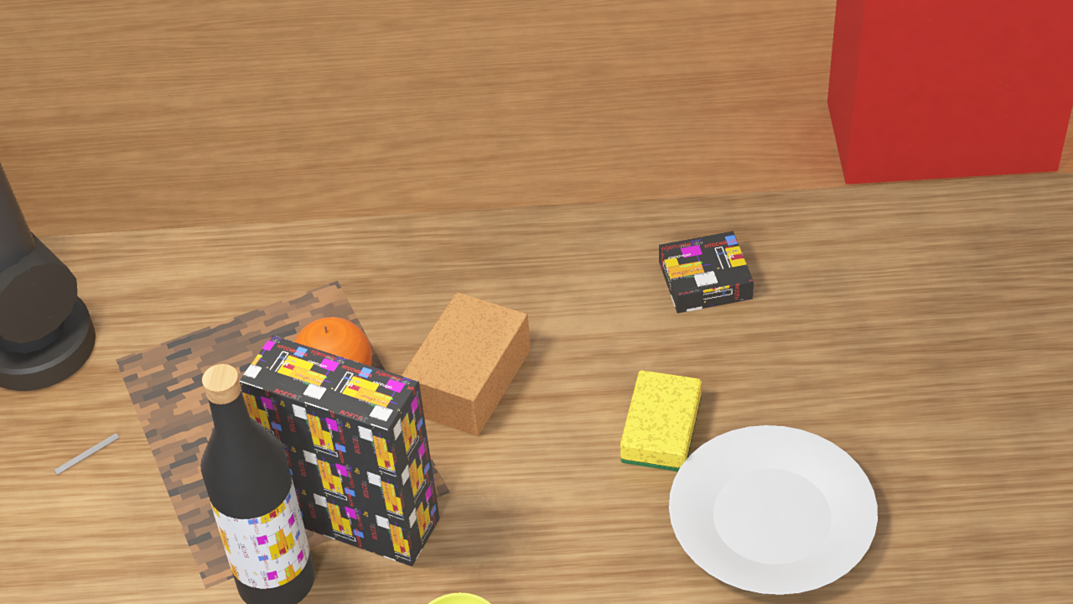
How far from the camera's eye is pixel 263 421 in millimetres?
1655

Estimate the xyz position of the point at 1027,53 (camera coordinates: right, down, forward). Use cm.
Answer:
(85.5, -43.3, 311.8)

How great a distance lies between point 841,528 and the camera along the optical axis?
1.73 metres

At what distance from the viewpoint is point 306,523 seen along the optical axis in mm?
1760

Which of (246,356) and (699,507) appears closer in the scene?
(699,507)

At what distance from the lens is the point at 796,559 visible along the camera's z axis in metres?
1.71

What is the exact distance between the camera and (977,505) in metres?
1.75

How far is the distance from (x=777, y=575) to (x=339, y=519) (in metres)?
0.42

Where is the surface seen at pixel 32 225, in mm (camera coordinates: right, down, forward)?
(-950, -145, 3374)

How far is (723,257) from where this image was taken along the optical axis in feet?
6.40

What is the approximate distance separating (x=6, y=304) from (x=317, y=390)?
402 mm

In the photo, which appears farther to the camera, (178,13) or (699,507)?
(178,13)

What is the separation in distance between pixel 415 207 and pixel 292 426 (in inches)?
68.51

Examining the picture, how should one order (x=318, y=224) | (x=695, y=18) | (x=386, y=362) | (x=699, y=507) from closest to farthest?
1. (x=699, y=507)
2. (x=386, y=362)
3. (x=318, y=224)
4. (x=695, y=18)

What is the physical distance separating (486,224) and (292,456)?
468mm

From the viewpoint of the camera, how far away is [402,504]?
5.450 ft

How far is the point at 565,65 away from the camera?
361.1cm
